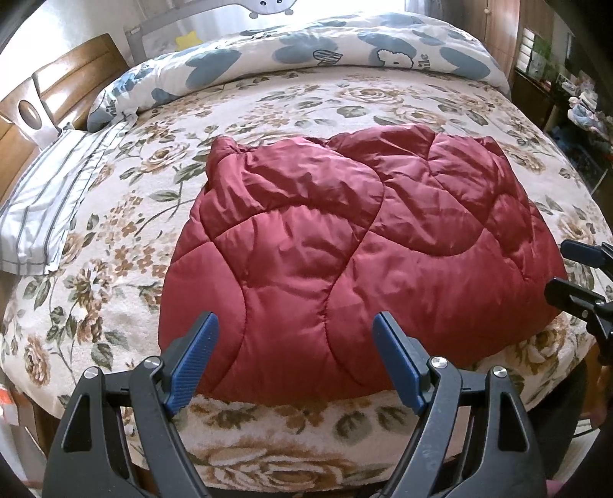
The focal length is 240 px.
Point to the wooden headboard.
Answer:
[72, 88]

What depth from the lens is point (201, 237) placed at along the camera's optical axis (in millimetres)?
209

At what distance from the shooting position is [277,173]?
0.24 m

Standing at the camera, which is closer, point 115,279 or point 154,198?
point 115,279

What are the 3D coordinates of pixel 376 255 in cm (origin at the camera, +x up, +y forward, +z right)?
(-0.4, 17.8, 6.5)

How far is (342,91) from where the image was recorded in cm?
53.9

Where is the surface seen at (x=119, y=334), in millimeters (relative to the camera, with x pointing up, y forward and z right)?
(-123, 261, -257)

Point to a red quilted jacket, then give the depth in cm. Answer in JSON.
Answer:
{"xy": [356, 261], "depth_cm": 18.2}

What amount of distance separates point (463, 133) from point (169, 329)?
2.194ft

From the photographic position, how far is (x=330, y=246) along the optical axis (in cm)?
18.6

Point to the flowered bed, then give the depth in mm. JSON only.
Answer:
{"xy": [114, 238], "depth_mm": 367}

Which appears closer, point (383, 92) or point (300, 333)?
point (300, 333)

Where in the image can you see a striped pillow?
[49,207]

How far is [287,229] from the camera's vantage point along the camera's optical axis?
0.20 metres

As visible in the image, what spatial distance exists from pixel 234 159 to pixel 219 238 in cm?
11.0

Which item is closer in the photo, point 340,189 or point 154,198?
point 340,189

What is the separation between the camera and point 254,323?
6.38 inches

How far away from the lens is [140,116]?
69.3cm

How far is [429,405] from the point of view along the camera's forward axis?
0.05 meters

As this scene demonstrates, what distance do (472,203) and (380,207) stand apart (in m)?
0.10

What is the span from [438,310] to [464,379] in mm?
95
